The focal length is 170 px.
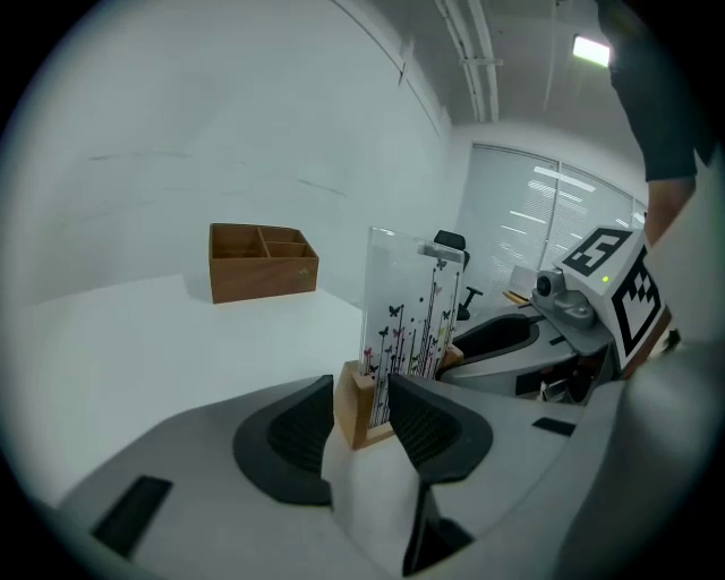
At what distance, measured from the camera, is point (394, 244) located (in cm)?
9.0

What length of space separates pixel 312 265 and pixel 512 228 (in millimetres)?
2235

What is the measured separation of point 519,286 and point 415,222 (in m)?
1.107

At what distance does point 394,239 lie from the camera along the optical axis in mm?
90

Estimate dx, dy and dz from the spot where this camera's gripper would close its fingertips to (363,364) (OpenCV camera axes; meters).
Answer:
(-0.008, -0.006, -0.004)

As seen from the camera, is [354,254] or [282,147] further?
[354,254]

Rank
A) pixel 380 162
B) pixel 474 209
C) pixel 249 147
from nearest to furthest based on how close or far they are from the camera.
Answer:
pixel 249 147, pixel 380 162, pixel 474 209

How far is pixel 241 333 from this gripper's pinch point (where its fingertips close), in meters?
0.181

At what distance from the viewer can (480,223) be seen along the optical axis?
1.691m

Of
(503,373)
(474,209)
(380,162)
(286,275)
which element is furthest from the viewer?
(474,209)

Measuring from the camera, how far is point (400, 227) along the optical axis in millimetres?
1352

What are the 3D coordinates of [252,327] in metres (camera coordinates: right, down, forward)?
(-0.149, 0.049, 0.205)

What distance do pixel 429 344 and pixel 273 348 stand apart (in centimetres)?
17.3

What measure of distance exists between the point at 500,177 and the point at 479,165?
10.92 inches

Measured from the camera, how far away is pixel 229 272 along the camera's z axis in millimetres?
223

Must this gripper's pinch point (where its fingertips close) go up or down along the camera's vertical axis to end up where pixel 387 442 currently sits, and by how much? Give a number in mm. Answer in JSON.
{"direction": "down", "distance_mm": 81}

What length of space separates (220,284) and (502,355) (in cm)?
34.3

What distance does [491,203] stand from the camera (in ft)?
5.174

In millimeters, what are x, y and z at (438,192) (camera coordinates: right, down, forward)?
(883, -1160, 1724)

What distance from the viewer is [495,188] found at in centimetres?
150.6

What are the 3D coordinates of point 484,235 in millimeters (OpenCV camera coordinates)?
(1413, -663, 1695)

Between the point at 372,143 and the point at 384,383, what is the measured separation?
114.1cm

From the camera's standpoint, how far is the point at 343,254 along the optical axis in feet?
3.179

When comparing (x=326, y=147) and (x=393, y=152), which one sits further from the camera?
(x=393, y=152)

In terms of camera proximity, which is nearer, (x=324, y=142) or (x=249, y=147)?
(x=249, y=147)

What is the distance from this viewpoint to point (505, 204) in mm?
1484

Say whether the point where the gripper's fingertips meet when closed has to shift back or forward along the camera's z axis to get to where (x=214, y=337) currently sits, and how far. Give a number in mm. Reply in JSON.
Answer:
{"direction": "forward", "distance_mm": 59}
